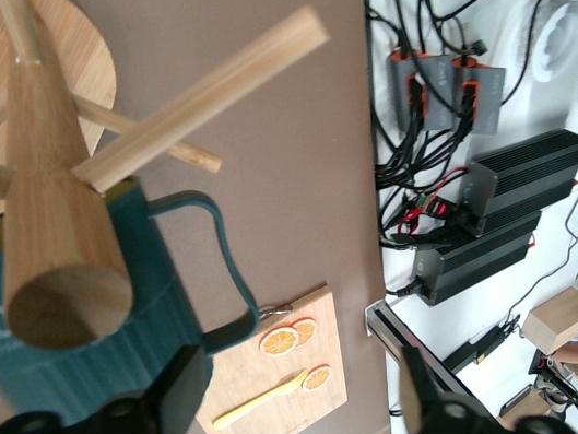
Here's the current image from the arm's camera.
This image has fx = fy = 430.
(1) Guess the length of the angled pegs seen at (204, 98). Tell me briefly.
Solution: That's around 7.6 cm.
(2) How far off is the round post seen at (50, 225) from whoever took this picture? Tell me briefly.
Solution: About 9.3 cm.
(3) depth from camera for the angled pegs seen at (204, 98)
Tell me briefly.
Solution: It's roughly 10.6 cm from the lens.
